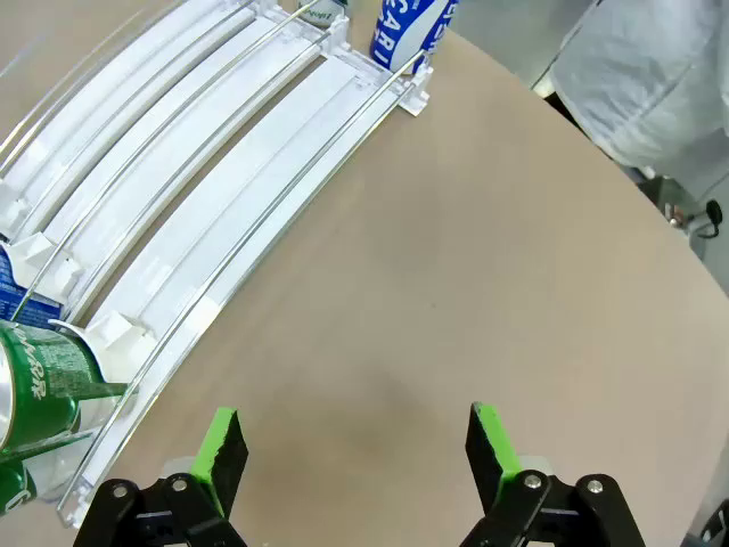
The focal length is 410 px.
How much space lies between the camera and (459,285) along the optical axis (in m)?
0.28

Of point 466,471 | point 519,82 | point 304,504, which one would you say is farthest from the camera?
point 519,82

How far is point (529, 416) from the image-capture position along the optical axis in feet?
0.87

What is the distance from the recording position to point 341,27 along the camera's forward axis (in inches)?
10.64

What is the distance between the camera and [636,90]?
48.5cm

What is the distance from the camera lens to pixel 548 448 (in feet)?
0.87

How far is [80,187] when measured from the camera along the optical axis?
0.23m

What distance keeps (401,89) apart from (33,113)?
0.31 metres

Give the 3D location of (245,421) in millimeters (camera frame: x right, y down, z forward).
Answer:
(-73, 83, 235)

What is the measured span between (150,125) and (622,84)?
630 millimetres

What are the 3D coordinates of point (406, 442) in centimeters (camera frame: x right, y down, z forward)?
(2.5, 10.0, 24.9)

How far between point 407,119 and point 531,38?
1.71 metres

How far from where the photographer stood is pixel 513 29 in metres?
1.51

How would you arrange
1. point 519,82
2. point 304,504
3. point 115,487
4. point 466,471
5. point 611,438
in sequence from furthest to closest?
point 519,82
point 611,438
point 466,471
point 304,504
point 115,487

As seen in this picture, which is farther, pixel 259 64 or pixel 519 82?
pixel 519 82

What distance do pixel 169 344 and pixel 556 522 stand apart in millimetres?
220

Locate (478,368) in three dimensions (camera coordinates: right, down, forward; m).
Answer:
(0.075, 0.056, 0.267)

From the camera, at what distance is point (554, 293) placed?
288mm

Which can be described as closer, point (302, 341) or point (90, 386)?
point (90, 386)

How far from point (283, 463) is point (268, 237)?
0.458 feet

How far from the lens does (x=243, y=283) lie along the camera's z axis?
0.819 feet

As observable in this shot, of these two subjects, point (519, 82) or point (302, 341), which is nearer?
point (302, 341)

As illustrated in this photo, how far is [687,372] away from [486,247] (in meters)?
0.24
